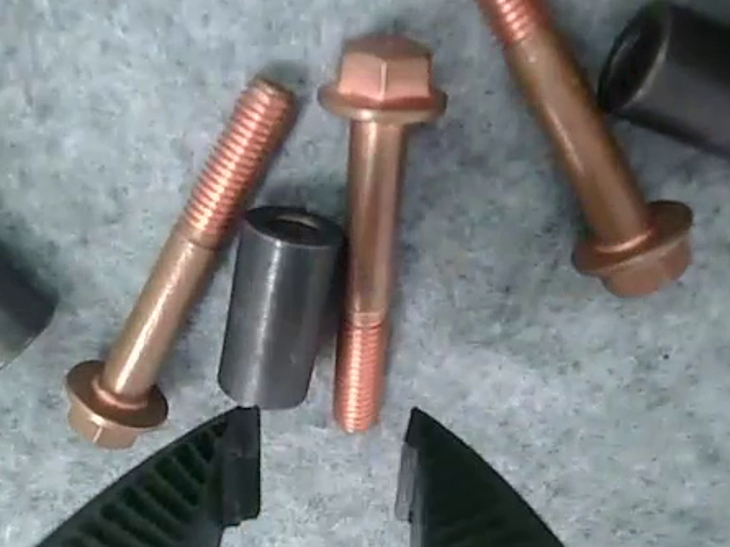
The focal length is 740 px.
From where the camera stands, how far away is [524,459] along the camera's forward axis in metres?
0.16

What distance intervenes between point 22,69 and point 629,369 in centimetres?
12.8

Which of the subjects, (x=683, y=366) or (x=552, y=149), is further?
(x=683, y=366)

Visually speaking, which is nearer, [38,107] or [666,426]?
[38,107]

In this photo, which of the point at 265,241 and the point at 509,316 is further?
the point at 509,316

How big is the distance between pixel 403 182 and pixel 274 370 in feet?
0.14

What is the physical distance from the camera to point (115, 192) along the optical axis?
0.13 m

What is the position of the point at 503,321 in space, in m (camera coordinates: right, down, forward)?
(0.027, 0.010, 0.149)

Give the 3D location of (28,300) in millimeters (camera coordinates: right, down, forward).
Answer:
(-61, 5, 132)

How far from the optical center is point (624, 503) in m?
0.17

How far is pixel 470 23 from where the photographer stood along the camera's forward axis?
0.13 meters

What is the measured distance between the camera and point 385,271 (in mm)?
132

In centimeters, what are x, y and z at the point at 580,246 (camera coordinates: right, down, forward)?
(3.9, -0.5, 13.6)

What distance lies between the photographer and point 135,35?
0.12 meters

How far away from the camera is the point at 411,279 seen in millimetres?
144

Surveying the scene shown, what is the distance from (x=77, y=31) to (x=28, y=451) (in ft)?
0.29

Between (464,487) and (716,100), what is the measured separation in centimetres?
7.0

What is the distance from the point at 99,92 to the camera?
0.13m

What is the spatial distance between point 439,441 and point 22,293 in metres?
0.08

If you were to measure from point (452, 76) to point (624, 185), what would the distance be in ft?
0.11

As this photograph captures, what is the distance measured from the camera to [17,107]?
12.7 centimetres
